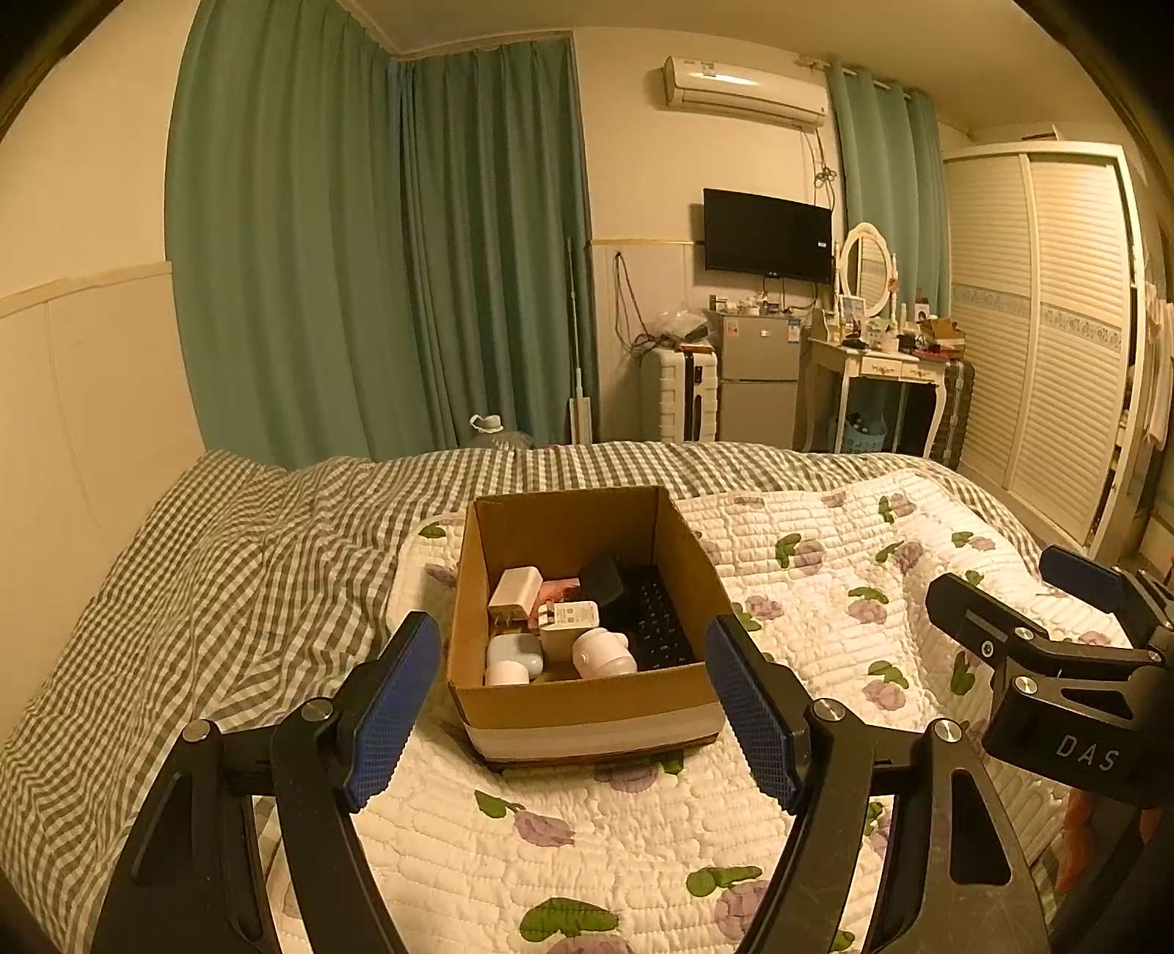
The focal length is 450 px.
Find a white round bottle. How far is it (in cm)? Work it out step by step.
Position in the image: (602, 654)
Endpoints: (572, 657), (628, 648)
Size in the image = sqrt((628 - 572)**2 + (657 - 648)**2) = 57 px
Real size ~ 4.4 cm
Distance from the camera = focal length * real size / size in the image = 450 * 4.4 / 57 = 34.7 cm
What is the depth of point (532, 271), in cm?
208.0
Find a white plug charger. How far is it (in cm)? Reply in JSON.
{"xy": [514, 588], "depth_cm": 42.8}
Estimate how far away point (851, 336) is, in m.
1.728
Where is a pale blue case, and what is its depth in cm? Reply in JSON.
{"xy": [514, 654], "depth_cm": 36.3}
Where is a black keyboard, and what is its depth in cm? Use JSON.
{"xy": [661, 624], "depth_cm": 38.9}
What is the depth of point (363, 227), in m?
1.438
